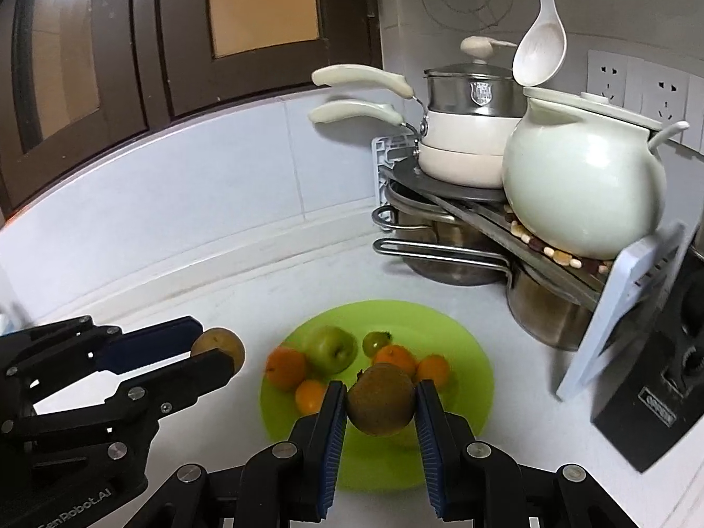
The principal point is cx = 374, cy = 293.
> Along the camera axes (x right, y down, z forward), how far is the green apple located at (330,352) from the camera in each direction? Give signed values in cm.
(-4.7, 4.6, 29.7)
